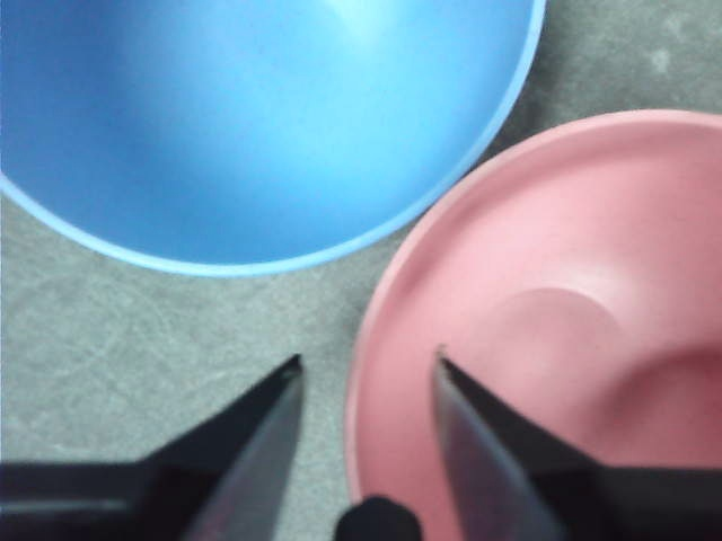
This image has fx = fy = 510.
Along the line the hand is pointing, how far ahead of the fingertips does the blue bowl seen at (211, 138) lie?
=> 5.7 centimetres
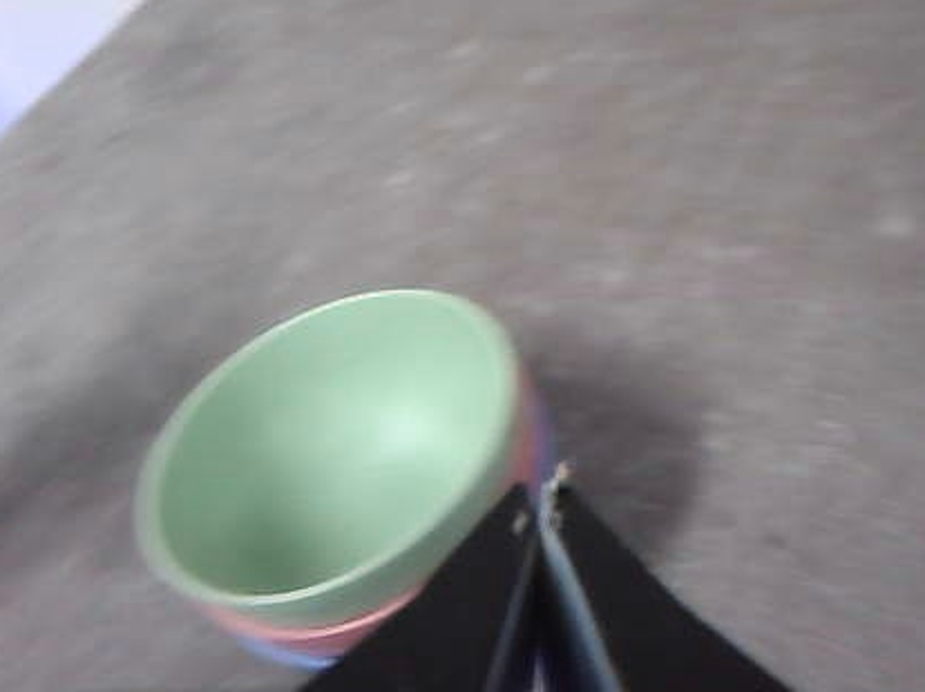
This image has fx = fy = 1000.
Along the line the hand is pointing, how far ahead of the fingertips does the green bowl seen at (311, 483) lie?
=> 27.7 centimetres
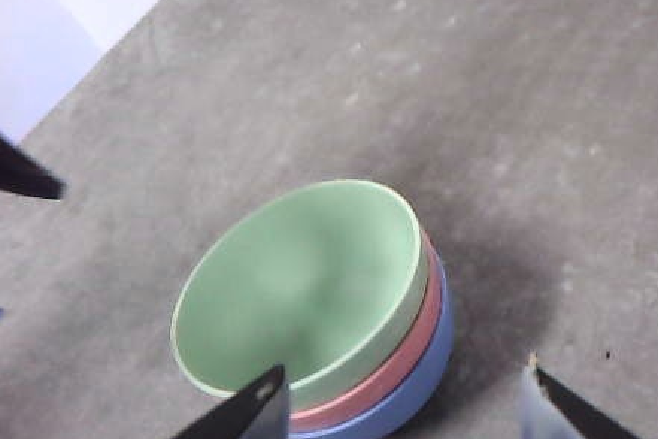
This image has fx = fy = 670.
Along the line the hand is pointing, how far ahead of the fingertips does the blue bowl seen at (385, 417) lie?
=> 18.7 centimetres
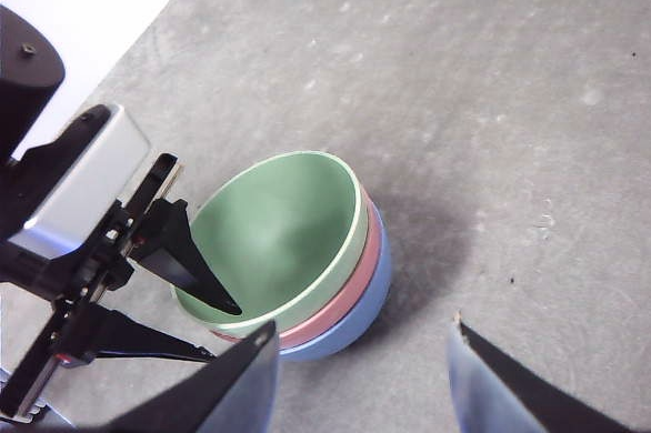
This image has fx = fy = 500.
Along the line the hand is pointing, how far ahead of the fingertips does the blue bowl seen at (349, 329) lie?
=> 18.1 centimetres
